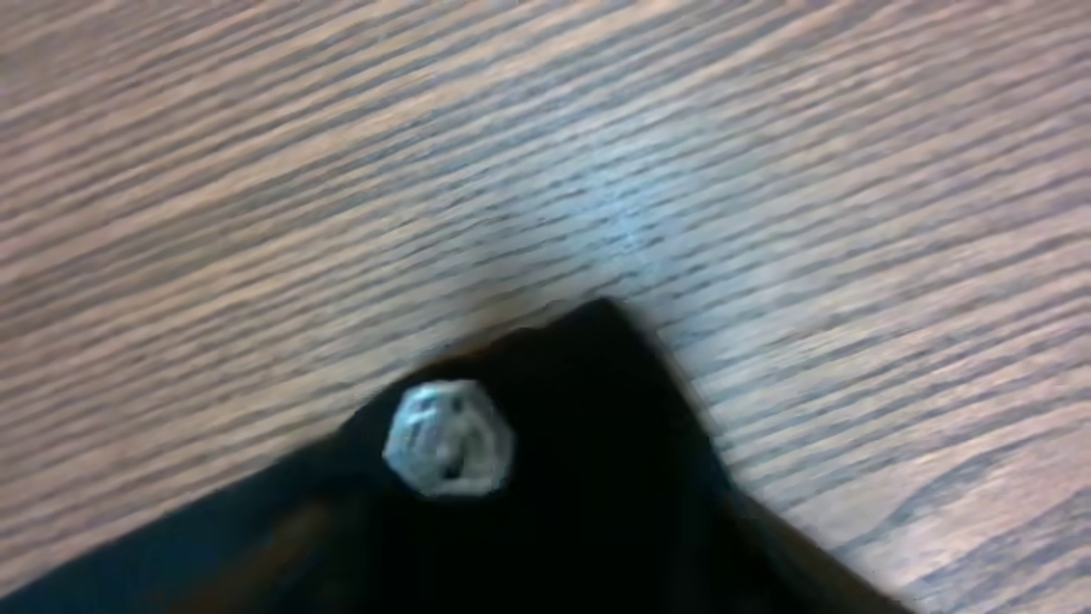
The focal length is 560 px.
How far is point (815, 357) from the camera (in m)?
0.103
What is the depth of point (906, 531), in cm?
10.0
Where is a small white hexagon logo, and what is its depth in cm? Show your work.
Pixel: (447, 439)
Edge pixels: (385, 440), (513, 435)
Apparent size = √((513 - 385)² + (440 - 435)²) = 128 px
Actual size ≈ 2.3 cm
Distance = focal length · actual size / apparent size = 560 · 2.3 / 128 = 10.1 cm
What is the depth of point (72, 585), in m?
0.106
